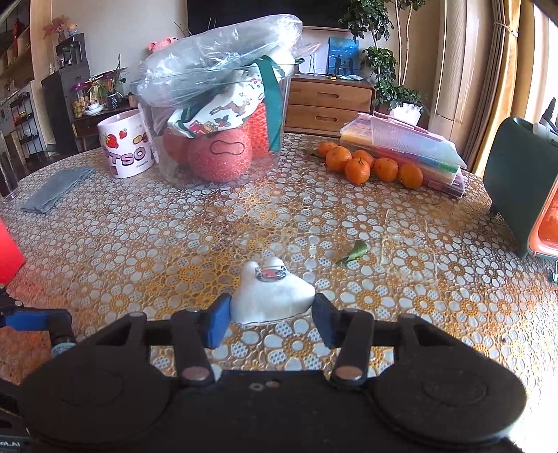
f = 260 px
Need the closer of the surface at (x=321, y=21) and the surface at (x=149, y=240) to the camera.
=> the surface at (x=149, y=240)
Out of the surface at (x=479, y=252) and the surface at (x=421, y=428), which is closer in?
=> the surface at (x=421, y=428)
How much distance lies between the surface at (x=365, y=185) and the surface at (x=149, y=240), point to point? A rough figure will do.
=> approximately 26 centimetres
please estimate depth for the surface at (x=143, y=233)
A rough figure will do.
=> approximately 25 centimetres
